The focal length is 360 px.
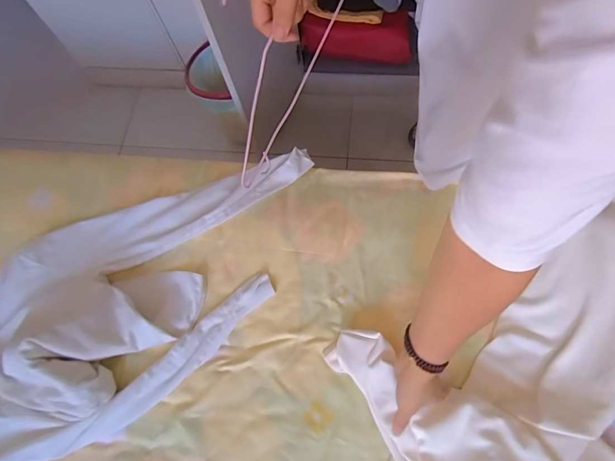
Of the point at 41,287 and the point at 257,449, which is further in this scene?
the point at 41,287

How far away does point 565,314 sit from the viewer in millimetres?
500

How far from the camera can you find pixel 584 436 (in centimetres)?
42.4

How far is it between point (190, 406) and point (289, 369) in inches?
6.39

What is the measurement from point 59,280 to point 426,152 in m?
0.65

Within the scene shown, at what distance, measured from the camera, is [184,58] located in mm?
1235

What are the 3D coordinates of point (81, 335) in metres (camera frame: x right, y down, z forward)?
(-0.323, 0.153, 0.542)

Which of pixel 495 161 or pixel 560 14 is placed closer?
pixel 560 14

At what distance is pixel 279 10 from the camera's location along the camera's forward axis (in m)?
0.39

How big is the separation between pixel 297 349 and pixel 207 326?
0.503 feet

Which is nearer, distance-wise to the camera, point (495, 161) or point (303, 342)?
point (495, 161)

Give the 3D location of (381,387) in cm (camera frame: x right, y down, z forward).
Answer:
(11.0, 23.1, 51.4)

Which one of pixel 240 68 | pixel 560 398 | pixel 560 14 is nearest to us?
pixel 560 14

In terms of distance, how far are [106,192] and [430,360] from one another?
0.66 metres

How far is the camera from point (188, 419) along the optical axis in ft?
1.84

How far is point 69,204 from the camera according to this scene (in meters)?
0.71

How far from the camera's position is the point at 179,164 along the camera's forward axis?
2.434ft

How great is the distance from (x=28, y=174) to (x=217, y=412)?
1.868ft

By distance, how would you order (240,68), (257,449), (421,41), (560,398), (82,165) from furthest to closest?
(240,68)
(82,165)
(421,41)
(257,449)
(560,398)

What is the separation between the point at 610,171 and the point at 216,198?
1.991ft

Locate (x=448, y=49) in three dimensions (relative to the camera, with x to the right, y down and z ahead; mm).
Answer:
(208, -263, 535)

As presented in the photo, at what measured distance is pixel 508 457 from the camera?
0.44 meters

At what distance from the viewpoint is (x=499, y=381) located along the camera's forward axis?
0.52 metres
